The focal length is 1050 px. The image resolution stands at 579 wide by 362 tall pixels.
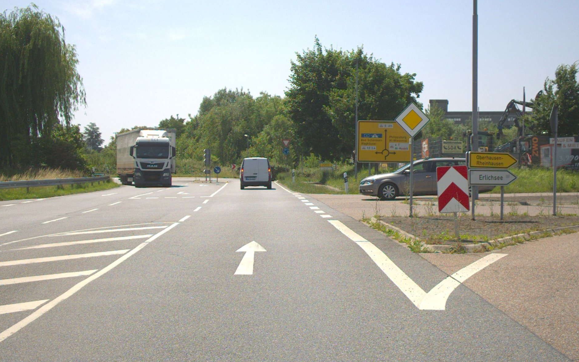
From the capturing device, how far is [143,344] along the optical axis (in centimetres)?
887

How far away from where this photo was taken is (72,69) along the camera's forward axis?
258ft

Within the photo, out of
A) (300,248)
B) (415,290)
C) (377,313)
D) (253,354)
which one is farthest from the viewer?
(300,248)

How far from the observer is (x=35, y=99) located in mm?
77167

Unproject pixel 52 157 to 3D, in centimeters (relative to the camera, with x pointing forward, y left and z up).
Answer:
(7476, 1684, 164)

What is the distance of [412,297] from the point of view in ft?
38.2

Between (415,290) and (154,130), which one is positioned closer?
(415,290)

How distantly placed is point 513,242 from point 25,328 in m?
9.73

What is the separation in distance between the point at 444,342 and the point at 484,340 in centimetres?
41

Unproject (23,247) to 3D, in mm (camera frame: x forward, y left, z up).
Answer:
(18693, 4725, -1179)

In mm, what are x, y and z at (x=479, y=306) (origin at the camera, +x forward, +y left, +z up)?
(11004, -1988, -1300)

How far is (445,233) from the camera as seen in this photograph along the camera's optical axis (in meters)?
19.6

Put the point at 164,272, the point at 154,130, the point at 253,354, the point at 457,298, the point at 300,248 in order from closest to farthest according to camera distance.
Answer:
the point at 253,354 → the point at 457,298 → the point at 164,272 → the point at 300,248 → the point at 154,130

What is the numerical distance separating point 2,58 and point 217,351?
231ft

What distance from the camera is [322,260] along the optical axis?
15693 millimetres

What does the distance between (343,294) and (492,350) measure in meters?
3.57

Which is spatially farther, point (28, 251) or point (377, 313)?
point (28, 251)

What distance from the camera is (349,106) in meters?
69.9

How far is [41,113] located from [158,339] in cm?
7074

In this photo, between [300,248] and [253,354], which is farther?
[300,248]

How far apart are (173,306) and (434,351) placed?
3467 mm

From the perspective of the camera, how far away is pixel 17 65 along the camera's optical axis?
75876 millimetres

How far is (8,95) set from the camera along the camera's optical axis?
252 ft
